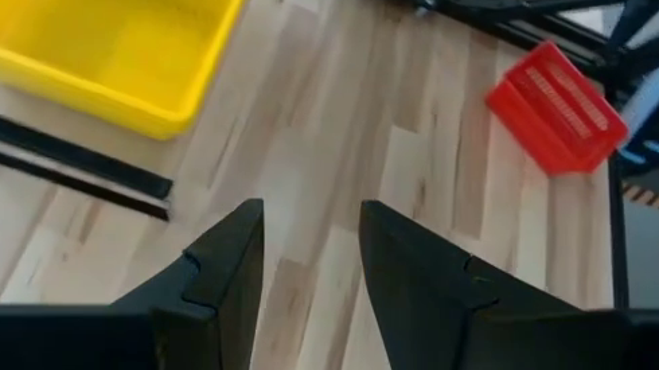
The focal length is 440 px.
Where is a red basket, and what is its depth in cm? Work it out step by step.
Pixel: (562, 120)
Opposite edges: (522, 145), (591, 85)
Size in pixels = sqrt((591 - 522)^2 + (145 - 85)^2) = 91 px
Physical size ≈ 12.2 cm
Distance from the camera = focal length * physical size / size in pixels = 440 * 12.2 / 91 = 59.0 cm
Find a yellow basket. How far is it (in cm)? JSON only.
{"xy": [86, 8], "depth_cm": 31.5}
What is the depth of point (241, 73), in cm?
50.7
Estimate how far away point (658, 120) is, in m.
0.68
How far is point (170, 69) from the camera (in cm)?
31.3
